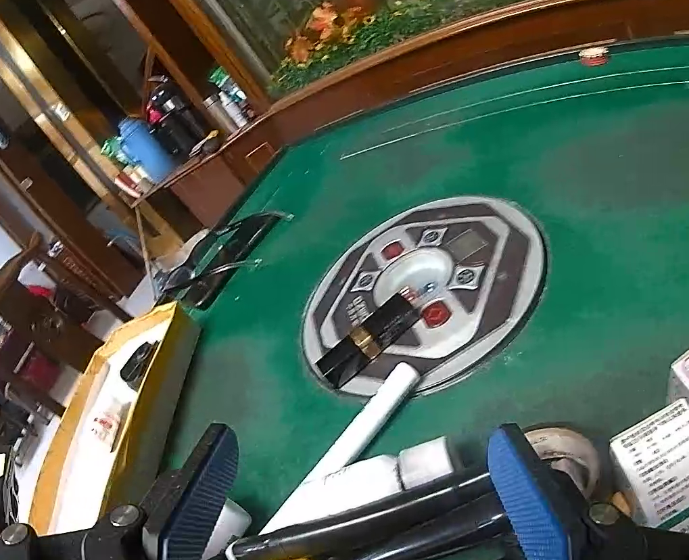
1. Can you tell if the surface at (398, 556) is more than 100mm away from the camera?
Yes.
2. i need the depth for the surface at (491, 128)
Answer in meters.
0.404m or so.
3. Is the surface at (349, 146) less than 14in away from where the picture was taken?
No.
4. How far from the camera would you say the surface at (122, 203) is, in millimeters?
Approximately 2165mm.
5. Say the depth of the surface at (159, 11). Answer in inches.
52.6in from the camera.
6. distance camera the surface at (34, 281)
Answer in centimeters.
About 367.4cm.
